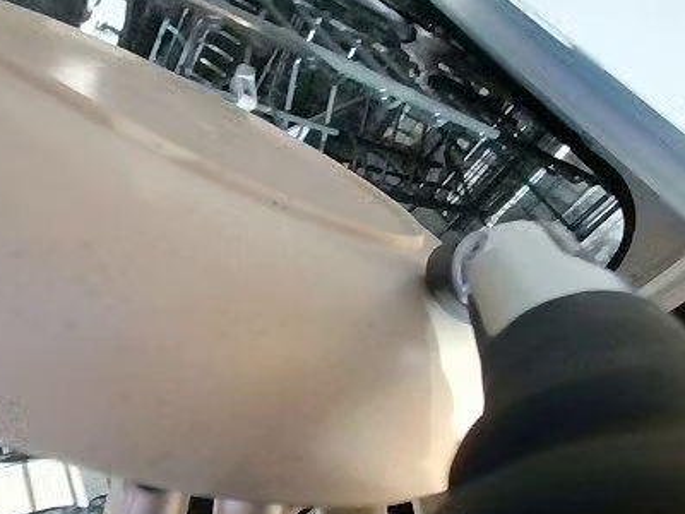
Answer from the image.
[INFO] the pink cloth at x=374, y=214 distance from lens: not found
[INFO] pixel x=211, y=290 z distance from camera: 77mm
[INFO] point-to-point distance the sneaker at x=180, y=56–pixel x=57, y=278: not found
